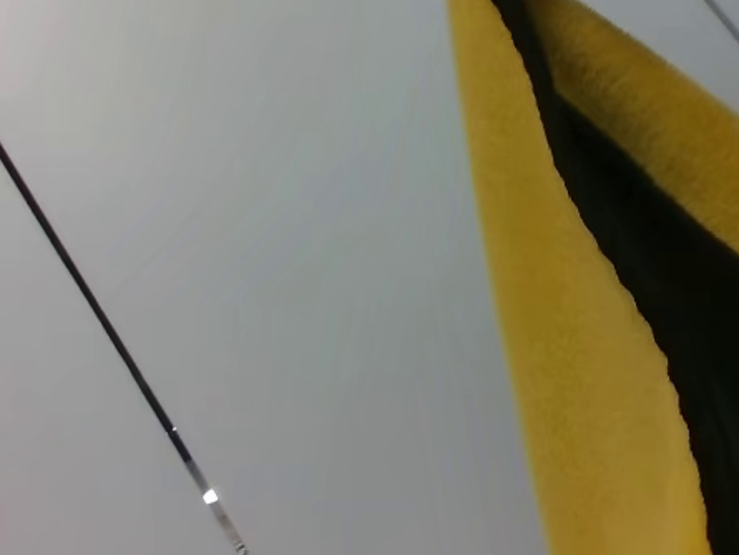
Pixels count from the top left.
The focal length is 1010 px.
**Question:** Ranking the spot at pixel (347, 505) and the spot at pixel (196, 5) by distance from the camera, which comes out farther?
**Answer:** Of the spot at pixel (347, 505) and the spot at pixel (196, 5), the more distant from the viewpoint is the spot at pixel (196, 5).

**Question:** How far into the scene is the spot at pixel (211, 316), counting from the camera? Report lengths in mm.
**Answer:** The spot at pixel (211, 316) appears at a camera distance of 495 millimeters.

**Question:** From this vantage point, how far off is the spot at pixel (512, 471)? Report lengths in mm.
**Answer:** From the viewpoint of this photo, the spot at pixel (512, 471) is 475 millimeters away.

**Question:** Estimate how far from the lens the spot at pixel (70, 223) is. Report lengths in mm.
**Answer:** The range from the camera to the spot at pixel (70, 223) is 507 millimeters.

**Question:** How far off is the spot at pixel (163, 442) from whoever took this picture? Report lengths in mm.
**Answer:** The spot at pixel (163, 442) is at a depth of 473 millimeters.

